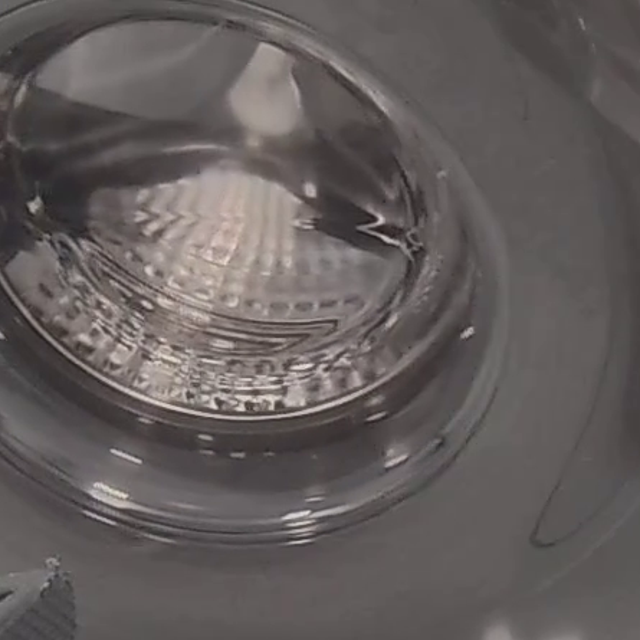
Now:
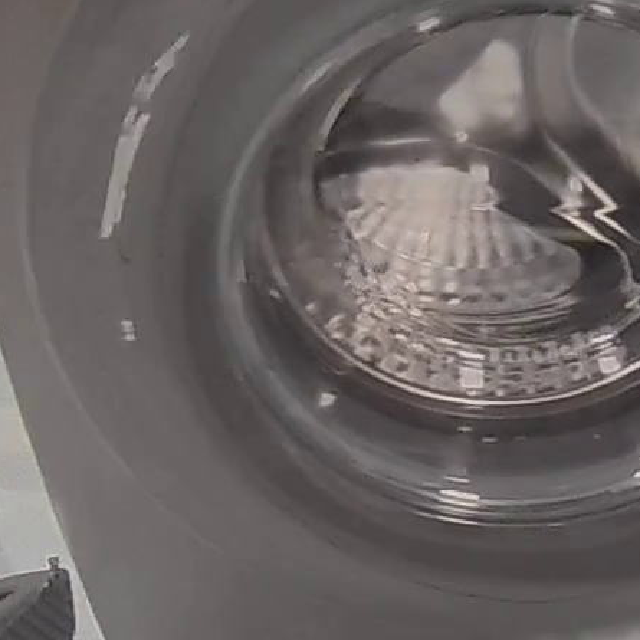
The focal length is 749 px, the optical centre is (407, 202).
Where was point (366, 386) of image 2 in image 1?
[105, 400]
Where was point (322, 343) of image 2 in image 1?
[60, 357]
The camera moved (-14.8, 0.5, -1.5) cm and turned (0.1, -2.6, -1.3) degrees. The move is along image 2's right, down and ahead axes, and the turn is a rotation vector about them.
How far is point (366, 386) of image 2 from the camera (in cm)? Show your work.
Same point in image 1: (105, 400)
Lens distortion: too large to triangulate
Estimated depth ≈ 47.0 cm
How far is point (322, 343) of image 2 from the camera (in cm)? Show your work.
Same point in image 1: (60, 357)
Lens distortion: too large to triangulate
Estimated depth ≈ 45.4 cm
